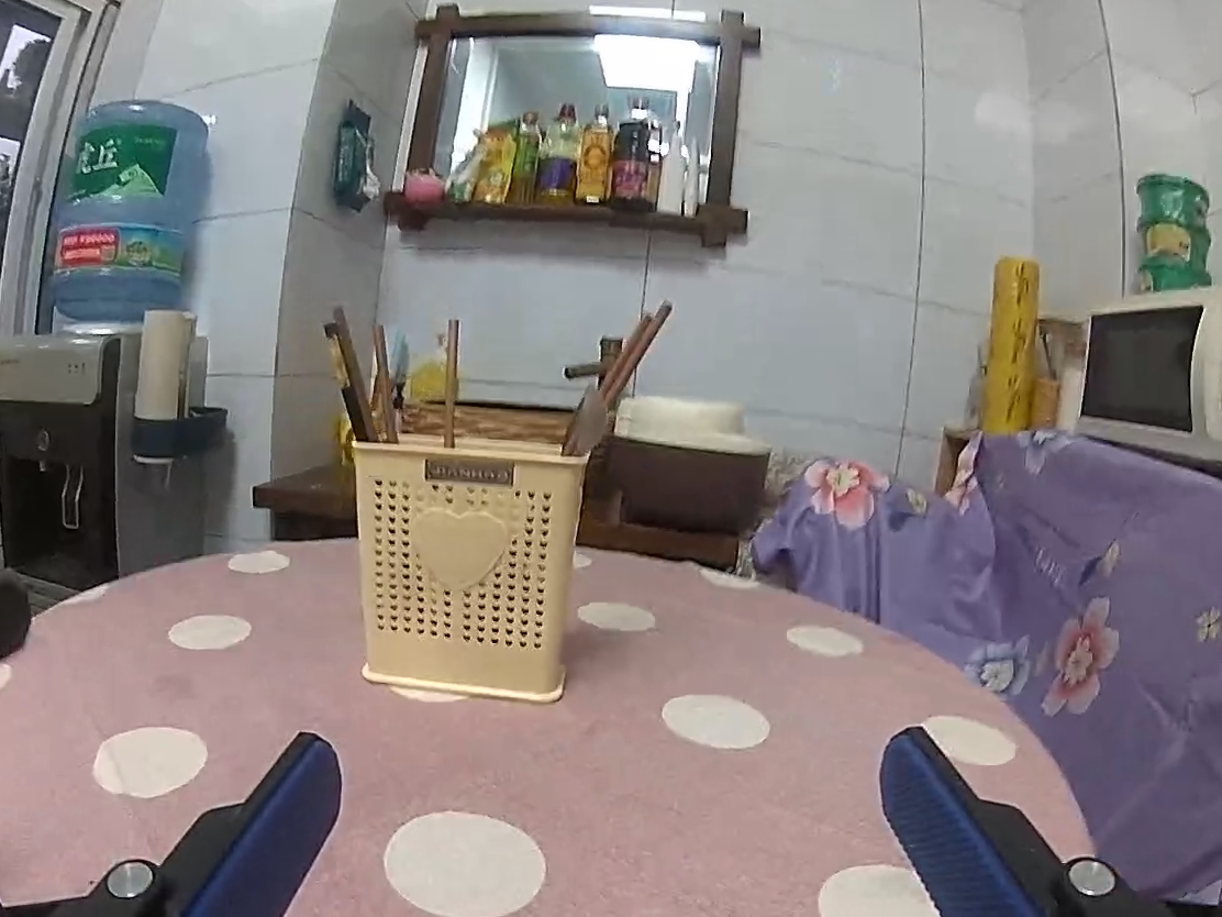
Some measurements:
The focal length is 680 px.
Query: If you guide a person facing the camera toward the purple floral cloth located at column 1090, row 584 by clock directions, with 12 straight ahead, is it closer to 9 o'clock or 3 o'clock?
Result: 9 o'clock
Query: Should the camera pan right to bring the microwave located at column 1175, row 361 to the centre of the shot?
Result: yes
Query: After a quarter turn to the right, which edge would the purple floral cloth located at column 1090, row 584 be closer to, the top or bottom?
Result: bottom
